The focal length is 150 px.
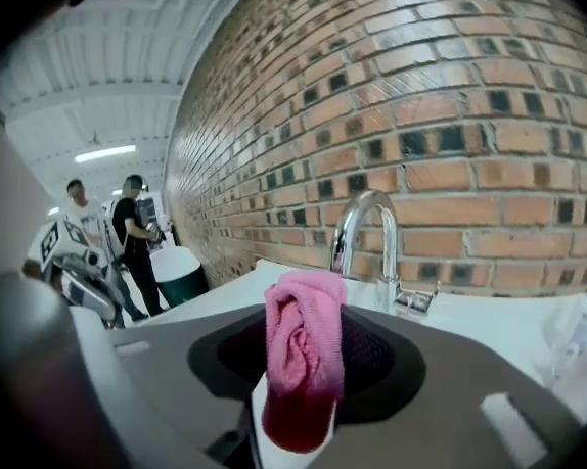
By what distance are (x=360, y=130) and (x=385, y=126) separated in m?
0.050

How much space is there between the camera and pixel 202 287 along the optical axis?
1755 millimetres

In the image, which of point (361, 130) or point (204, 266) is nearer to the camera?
point (361, 130)

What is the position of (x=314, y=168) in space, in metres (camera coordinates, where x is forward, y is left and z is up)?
(0.358, -0.050, 0.164)

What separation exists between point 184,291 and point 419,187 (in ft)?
6.914

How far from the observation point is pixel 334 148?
30.7cm

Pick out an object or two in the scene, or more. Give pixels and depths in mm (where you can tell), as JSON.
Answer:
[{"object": "curved faucet", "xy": [390, 238], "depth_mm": 210}, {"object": "cloth", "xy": [303, 327]}]

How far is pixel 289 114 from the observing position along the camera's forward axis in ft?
1.181

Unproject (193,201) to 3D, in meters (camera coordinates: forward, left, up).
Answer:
(1.286, 0.916, 0.292)

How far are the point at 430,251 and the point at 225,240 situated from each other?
0.960 metres

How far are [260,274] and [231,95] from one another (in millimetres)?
783

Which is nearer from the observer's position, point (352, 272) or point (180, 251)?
point (352, 272)

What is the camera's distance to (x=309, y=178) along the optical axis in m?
0.377

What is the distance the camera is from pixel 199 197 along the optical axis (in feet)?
3.642

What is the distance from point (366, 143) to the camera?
0.257 meters

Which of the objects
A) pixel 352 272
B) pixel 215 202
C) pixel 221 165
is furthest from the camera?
pixel 215 202

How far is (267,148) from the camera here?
1.485 ft

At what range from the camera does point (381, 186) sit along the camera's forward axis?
264 millimetres
